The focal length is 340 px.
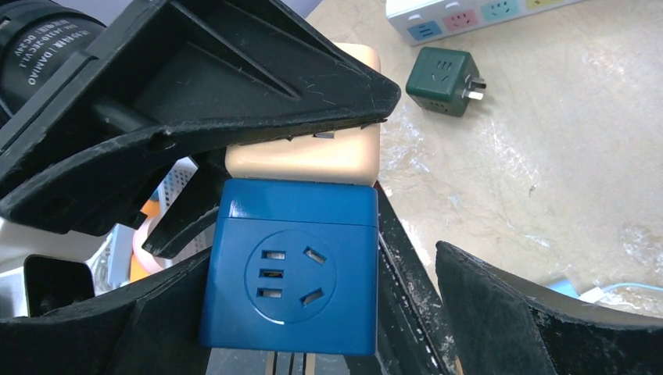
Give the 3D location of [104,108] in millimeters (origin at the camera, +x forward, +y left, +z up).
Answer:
(100, 69, 25)

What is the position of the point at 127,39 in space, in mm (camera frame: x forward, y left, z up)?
(99, 62, 45)

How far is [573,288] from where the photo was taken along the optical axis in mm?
293

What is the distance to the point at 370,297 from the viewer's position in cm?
11.1

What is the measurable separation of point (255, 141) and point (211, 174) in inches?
2.80

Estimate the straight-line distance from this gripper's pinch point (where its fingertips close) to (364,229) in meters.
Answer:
0.04

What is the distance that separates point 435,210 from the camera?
0.40m

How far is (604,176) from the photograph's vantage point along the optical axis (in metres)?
0.31

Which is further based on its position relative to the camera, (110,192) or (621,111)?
(621,111)

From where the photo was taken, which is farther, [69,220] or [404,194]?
[404,194]

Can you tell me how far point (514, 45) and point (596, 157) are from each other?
151 millimetres

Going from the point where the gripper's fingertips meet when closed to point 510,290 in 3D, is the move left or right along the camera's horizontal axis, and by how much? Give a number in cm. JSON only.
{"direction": "right", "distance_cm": 4.7}

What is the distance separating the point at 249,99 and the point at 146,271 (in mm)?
497

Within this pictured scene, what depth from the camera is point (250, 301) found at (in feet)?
0.36

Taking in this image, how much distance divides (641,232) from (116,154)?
15.17 inches

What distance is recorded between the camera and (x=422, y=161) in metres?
0.42

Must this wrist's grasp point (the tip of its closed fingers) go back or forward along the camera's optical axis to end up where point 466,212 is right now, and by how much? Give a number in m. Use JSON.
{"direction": "forward", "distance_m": 0.229}

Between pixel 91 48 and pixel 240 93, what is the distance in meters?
0.04

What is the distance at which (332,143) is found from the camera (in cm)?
12.1

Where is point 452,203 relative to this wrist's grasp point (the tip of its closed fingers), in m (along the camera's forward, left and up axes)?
(0.240, -0.133, 0.013)

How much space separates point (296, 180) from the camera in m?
0.12

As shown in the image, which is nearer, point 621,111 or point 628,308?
point 628,308

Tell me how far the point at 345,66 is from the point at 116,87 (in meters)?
0.07

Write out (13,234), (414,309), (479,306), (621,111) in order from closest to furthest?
1. (479,306)
2. (13,234)
3. (621,111)
4. (414,309)

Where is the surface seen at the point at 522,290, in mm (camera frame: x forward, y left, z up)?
(88, -48, -26)

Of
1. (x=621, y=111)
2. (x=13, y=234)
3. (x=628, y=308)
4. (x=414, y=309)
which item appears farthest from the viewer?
(x=414, y=309)

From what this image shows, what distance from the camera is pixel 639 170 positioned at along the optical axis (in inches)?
11.81
